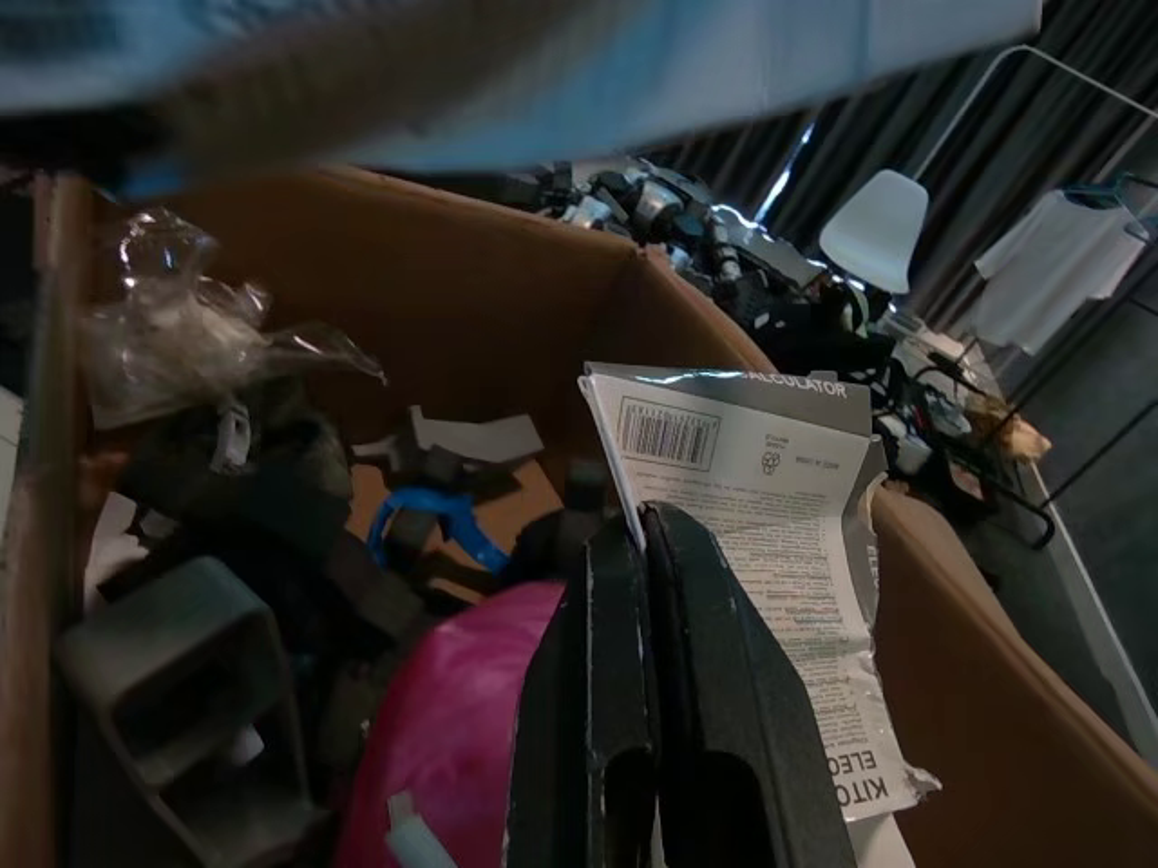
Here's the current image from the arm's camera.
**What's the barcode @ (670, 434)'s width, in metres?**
0.010

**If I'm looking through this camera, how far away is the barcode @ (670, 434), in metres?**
0.132

